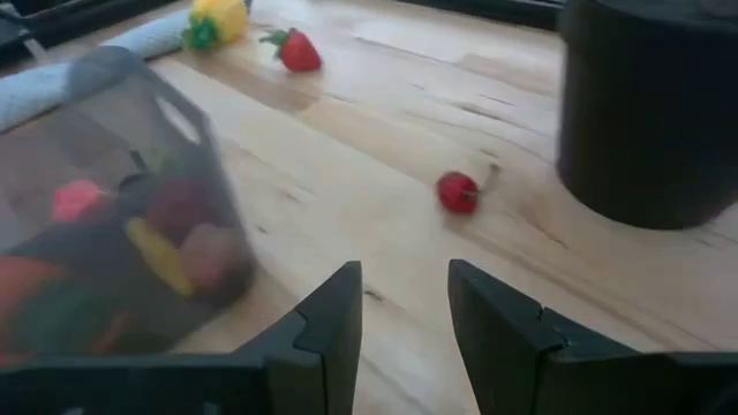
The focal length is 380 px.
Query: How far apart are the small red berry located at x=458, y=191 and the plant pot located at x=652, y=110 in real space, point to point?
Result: Approx. 86mm
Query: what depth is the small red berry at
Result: Approx. 193mm
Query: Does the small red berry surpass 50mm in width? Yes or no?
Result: No
